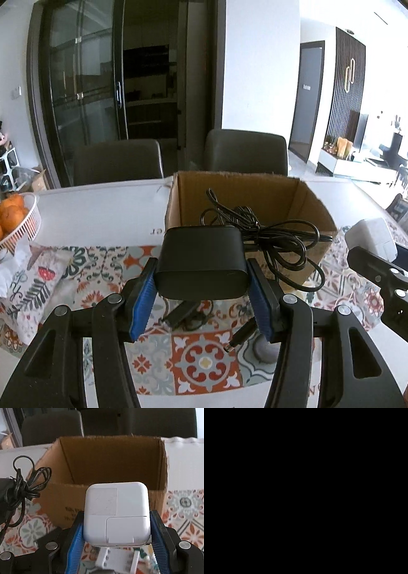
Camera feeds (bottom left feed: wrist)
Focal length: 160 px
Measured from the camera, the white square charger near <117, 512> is 0.103 meters away.
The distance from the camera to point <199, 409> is 1.158 meters.
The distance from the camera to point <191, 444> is 0.534 meters.
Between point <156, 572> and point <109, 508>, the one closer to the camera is point <109, 508>.
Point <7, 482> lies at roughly 0.155 meters from the camera.
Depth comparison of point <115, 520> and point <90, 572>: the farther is point <90, 572>.
